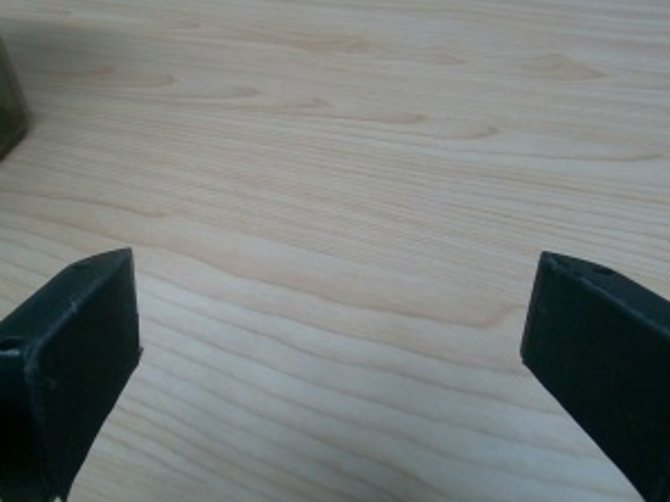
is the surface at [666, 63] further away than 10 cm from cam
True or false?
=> true
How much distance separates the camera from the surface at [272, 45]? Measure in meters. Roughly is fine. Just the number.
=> 0.28
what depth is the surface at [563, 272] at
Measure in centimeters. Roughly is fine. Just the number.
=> 9
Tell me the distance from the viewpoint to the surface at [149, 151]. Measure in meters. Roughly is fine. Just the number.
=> 0.22
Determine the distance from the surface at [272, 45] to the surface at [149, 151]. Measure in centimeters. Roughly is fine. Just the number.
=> 11
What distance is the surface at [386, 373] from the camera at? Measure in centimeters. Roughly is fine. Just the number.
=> 15
